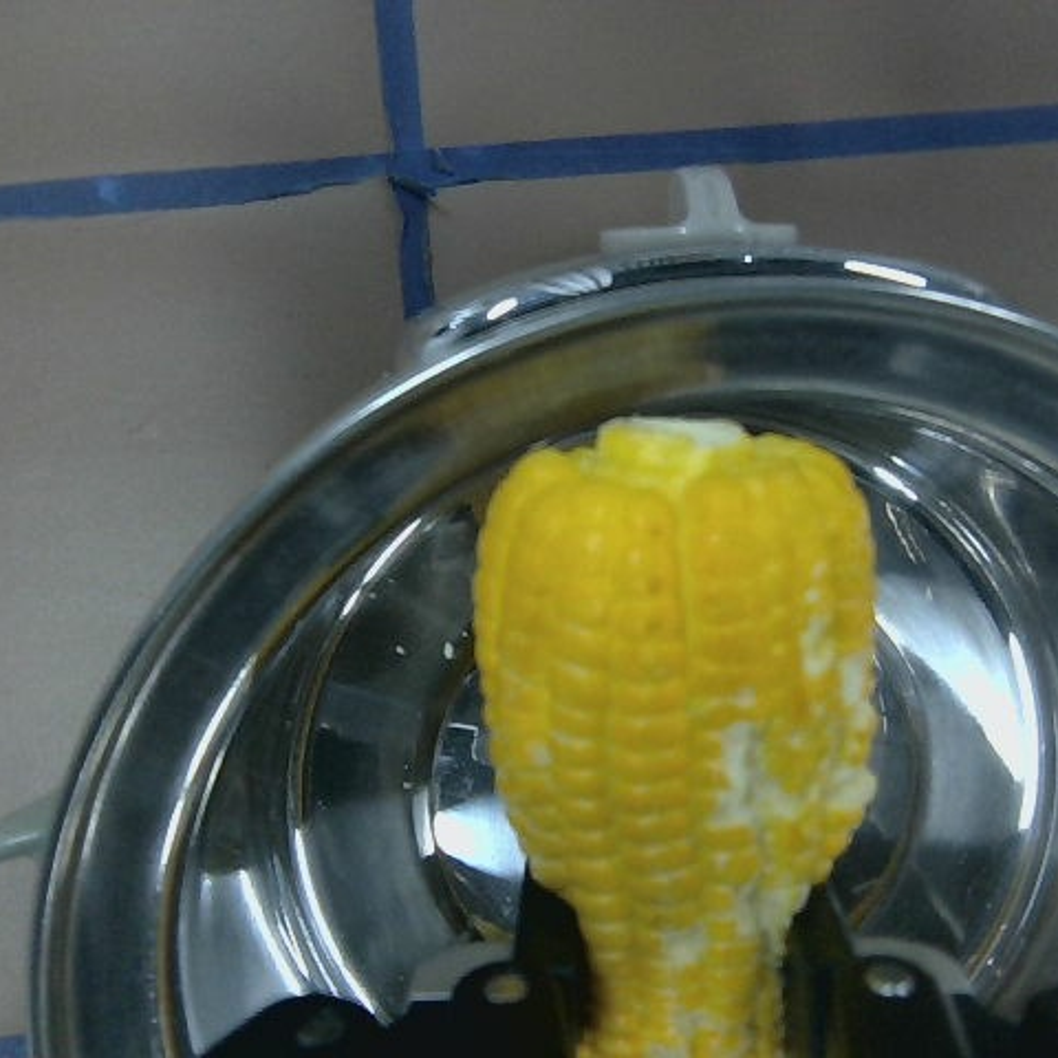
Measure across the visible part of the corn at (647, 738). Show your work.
Physical size ≈ 4.9 cm
Opposite edges: (492, 738), (871, 738)
Size in pixels = 871 - 492 = 379 px
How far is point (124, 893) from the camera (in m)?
0.17
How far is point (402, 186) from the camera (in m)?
0.28
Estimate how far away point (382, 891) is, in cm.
25.6
